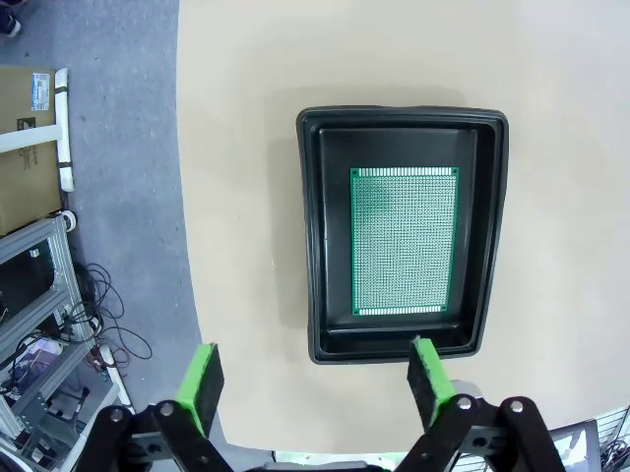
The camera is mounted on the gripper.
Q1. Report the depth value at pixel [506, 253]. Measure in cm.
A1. 26.1cm

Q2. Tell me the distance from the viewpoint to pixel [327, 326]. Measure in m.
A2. 0.286m

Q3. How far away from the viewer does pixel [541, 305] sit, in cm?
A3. 27.7cm

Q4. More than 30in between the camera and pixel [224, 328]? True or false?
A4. False

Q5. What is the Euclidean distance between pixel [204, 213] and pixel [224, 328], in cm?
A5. 10.5cm

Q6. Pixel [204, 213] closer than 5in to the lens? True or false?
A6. False

